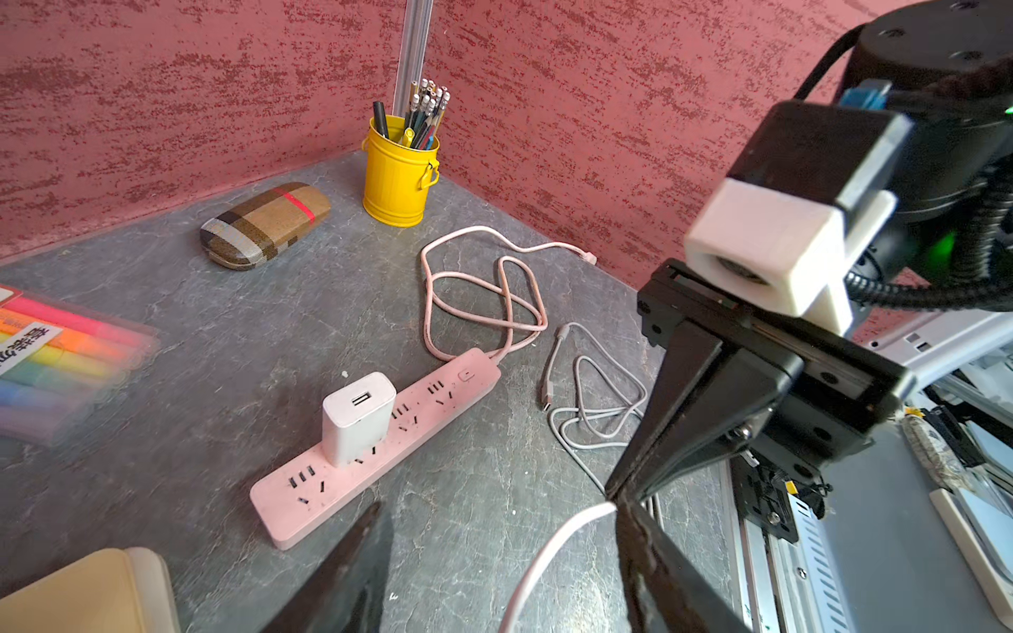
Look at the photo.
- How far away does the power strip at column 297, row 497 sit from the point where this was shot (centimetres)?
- I'd say 25 cm.
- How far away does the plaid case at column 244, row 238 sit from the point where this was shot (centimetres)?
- I'd say 38 cm.
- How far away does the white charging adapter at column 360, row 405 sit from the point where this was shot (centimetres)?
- I'd say 24 cm.
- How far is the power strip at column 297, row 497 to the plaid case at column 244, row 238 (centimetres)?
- About 27 cm, straight-line.
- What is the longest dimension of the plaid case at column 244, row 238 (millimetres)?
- Around 152 mm long.
